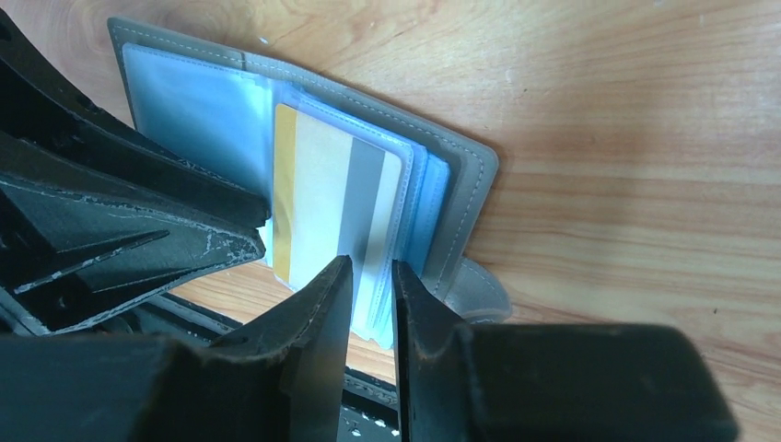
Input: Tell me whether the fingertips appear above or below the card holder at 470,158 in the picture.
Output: Below
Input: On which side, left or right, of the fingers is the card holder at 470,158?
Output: Right
